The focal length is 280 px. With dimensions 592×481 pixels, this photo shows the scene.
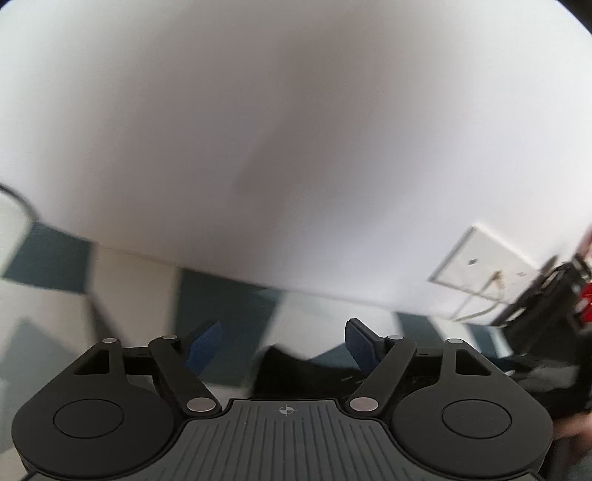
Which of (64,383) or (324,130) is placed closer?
(64,383)

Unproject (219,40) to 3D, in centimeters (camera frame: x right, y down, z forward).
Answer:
(-4.6, -15.4, 14.9)

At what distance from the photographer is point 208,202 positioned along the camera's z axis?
229mm

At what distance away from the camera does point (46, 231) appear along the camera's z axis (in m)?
0.207

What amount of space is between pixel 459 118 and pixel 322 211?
0.164 meters

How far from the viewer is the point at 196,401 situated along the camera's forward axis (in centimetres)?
6.1

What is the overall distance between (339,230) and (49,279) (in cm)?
27.8

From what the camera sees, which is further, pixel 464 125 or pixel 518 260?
pixel 518 260

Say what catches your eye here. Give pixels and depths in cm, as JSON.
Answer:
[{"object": "white wall", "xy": [296, 148], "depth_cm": 20.9}]

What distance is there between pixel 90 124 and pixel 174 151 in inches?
3.25

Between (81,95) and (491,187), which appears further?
(491,187)

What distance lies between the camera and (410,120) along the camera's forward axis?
19.8 cm

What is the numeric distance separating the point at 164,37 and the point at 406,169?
232 millimetres

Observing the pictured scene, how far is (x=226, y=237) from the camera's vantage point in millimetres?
252

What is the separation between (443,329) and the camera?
36.4cm

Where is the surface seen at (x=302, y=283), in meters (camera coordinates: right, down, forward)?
(0.020, 0.029, 0.300)

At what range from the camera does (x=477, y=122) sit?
0.199 meters

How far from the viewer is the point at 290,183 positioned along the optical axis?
0.227m
